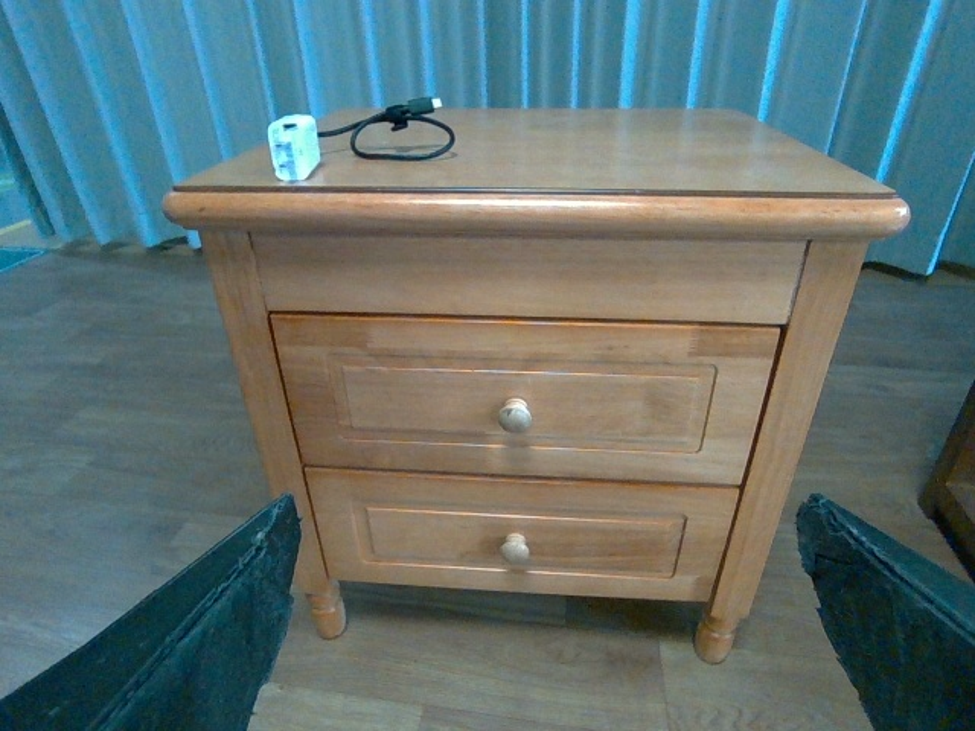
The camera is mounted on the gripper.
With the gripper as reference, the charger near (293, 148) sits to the left.
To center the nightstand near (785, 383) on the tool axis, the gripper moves 20.8 centimetres right and 15.8 centimetres down.
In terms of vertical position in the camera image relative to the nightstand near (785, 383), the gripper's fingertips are further down.
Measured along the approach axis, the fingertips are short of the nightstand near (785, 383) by 30.4 centimetres.
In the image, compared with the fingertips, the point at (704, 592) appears lower.
